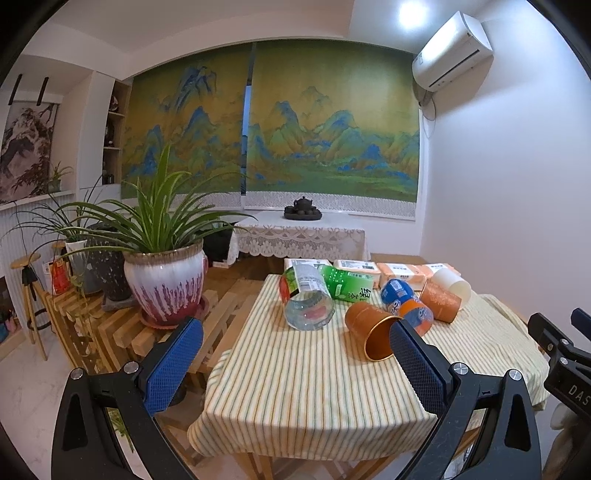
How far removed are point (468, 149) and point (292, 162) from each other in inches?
54.00

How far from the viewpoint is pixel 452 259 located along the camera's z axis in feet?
4.406

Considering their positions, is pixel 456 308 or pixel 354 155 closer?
pixel 456 308

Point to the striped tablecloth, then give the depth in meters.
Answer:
(314, 391), 0.240 meters

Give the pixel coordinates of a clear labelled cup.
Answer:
(308, 299)

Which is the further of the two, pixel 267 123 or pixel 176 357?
pixel 267 123

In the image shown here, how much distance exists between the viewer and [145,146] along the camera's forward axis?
1.768m

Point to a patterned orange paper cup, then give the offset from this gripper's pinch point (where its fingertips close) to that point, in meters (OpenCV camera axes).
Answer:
[440, 299], offset (0.274, 0.057, 0.236)

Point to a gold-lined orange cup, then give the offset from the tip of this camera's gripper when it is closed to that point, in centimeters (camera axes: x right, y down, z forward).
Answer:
(369,332), offset (9.7, 7.2, 14.6)

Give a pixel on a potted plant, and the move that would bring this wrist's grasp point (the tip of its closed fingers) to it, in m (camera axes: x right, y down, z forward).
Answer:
(166, 280), offset (-0.208, 0.012, 0.189)

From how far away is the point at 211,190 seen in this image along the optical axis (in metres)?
1.865

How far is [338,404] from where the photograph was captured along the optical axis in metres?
0.219

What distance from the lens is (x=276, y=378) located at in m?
0.261

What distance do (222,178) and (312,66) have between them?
1.301 m

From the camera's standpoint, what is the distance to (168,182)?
21.4cm

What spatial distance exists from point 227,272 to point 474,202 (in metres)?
1.652

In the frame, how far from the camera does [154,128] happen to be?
5.617 feet

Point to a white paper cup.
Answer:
(453, 284)

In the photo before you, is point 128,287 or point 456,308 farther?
point 128,287

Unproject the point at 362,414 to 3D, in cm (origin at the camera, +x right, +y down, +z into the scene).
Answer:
(7.4, 18.5, 20.1)

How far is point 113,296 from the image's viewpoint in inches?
15.60

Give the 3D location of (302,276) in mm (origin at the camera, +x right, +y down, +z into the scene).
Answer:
(10, 42, 385)

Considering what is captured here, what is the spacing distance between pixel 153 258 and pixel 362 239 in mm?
1053
